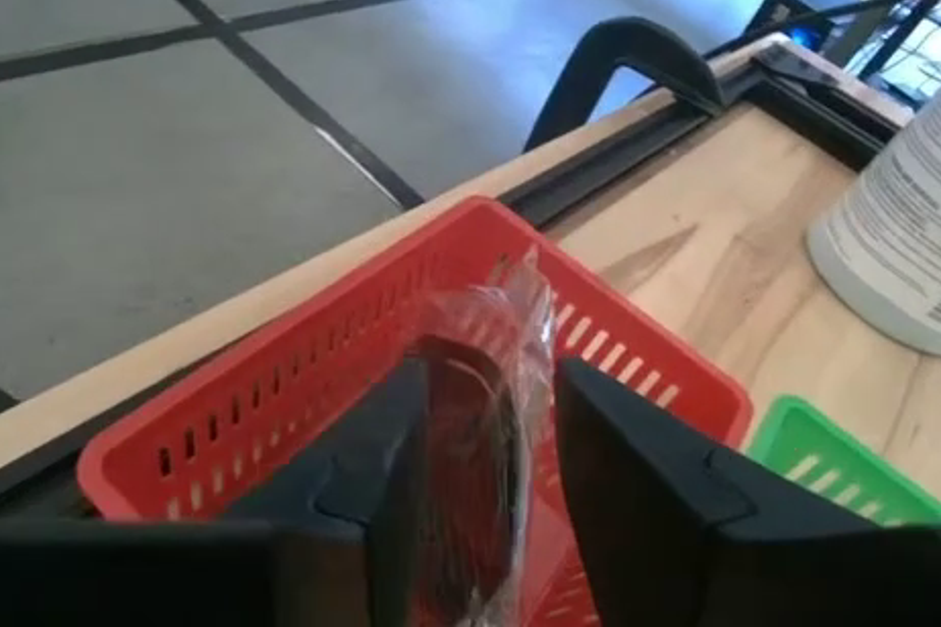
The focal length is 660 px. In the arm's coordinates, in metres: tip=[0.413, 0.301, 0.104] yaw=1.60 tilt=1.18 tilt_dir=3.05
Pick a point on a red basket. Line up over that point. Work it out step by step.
Red basket: pixel (184, 454)
Going straight down, the gripper lands at: (371, 615)
Error right in the image ≈ -0.056 m
Error up in the image ≈ 0.018 m
Image right, in the arm's axes = (cos(yaw), sin(yaw)) = (cos(1.60), sin(1.60)) = (-0.029, 1.000)
Image up, in the arm's axes = (-sin(yaw), cos(yaw)) = (-1.000, -0.029)
Move = error right · image right + error up · image up = -0.056 · (-0.029, 1.000) + 0.018 · (-1.000, -0.029) = (-0.016, -0.057) m
New position = tip + move = (0.413, 0.301) + (-0.016, -0.057) = (0.397, 0.244) m
Length of the move = √((-0.016)² + (-0.057)²) = 0.059 m
Lined up to begin with (within 0.02 m)? 0.059 ≥ 0.02, so no
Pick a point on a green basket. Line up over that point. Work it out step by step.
Green basket: pixel (805, 446)
Going straight down, the gripper lands at: (371, 615)
Error right in the image ≈ 0.123 m
Error up in the image ≈ 0.043 m
Image right, in the arm's axes = (cos(yaw), sin(yaw)) = (cos(1.60), sin(1.60)) = (-0.029, 1.000)
Image up, in the arm's axes = (-sin(yaw), cos(yaw)) = (-1.000, -0.029)
Move = error right · image right + error up · image up = 0.123 · (-0.029, 1.000) + 0.043 · (-1.000, -0.029) = (-0.047, 0.122) m
New position = tip + move = (0.413, 0.301) + (-0.047, 0.122) = (0.366, 0.423) m
Length of the move = √((-0.047)² + 0.122²) = 0.131 m
Lined up to begin with (within 0.02 m)? 0.131 ≥ 0.02, so no
